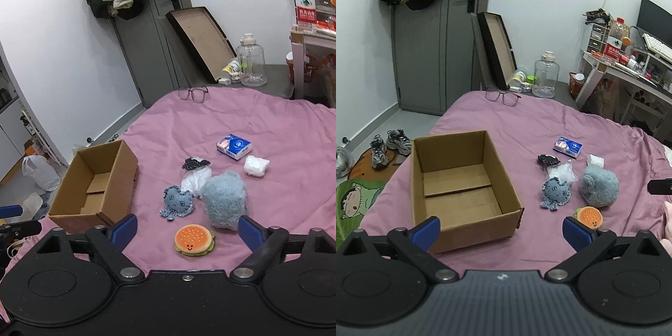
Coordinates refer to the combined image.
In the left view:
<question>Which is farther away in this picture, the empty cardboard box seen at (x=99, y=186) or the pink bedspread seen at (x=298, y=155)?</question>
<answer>The empty cardboard box.</answer>
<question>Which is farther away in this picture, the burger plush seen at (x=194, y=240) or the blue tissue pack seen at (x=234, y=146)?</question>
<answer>The blue tissue pack.</answer>
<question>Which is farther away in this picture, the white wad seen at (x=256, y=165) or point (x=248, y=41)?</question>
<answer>Point (x=248, y=41).</answer>
